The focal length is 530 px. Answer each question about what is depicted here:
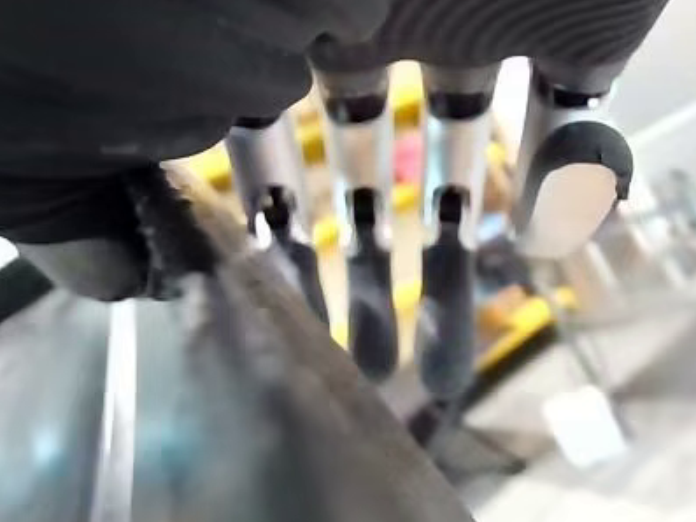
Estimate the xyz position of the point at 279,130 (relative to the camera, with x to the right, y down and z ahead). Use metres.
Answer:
(-0.017, -0.033, 0.136)

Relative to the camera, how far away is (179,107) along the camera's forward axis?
7.3 cm

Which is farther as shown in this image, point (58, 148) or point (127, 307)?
point (127, 307)

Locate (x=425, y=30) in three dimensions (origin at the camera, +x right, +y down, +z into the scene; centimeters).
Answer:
(1.7, -5.0, 11.6)

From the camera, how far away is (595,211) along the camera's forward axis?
0.467 ft

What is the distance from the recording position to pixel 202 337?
0.287 ft

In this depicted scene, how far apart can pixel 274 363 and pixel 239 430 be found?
0.037 feet

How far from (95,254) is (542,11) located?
0.098 metres

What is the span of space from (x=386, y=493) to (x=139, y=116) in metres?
0.061

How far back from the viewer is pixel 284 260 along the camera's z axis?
0.134 m

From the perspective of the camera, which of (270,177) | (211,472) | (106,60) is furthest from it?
(270,177)

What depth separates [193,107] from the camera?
0.074 meters

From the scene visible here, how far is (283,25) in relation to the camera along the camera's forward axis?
70mm

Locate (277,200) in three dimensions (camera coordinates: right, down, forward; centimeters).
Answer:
(-1.8, -1.6, 13.9)

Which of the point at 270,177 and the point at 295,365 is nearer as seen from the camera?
the point at 295,365

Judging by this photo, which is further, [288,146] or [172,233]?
[288,146]

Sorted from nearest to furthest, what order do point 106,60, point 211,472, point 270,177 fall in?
point 106,60 → point 211,472 → point 270,177

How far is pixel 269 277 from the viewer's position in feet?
0.317

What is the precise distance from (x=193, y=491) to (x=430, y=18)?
0.330ft

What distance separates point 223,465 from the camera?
0.082m

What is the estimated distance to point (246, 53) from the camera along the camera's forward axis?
0.234 ft
